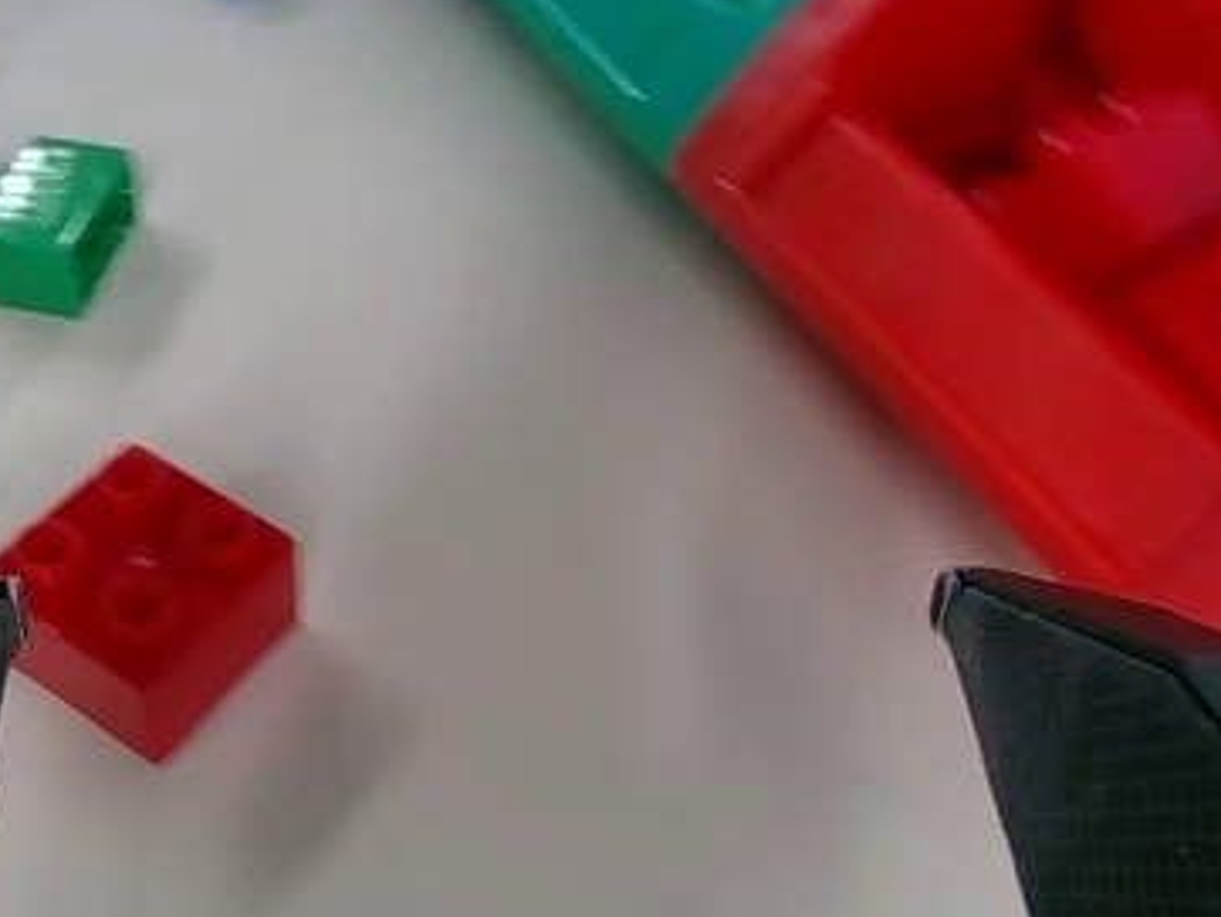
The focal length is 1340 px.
The estimated width of the red block near (147,593) is 3.4 cm.
From the viewpoint of this photo, the red block near (147,593) is 17.4 cm away.
